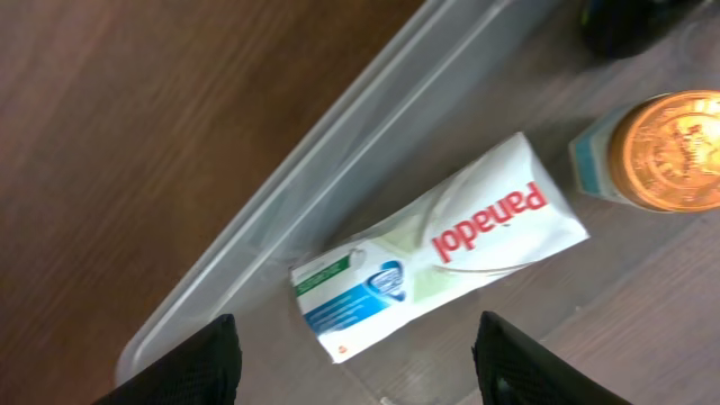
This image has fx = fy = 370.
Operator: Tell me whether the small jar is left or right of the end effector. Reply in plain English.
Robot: Confirmed: right.
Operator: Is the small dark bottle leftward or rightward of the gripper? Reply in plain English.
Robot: Pretty sure it's right.
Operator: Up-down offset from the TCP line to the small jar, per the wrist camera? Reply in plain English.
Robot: That's 3.6 cm up, gripper frame.
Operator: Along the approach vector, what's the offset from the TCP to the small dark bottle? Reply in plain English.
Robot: About 8.7 cm along the axis.
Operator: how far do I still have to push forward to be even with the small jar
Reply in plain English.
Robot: Roughly 4.0 cm.
